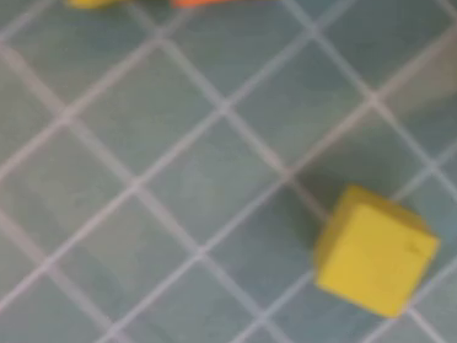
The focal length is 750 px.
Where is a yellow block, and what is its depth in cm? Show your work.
Pixel: (376, 247)
Endpoints: (325, 229), (419, 277)
Size in pixels = sqrt((419 - 325)^2 + (277 - 229)^2) = 106 px
Actual size: about 4.2 cm
Depth = focal length * actual size / size in pixels = 750 * 4.2 / 106 = 29.7 cm
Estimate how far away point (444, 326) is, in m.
0.33
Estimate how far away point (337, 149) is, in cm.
31.5
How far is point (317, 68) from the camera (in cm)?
31.2
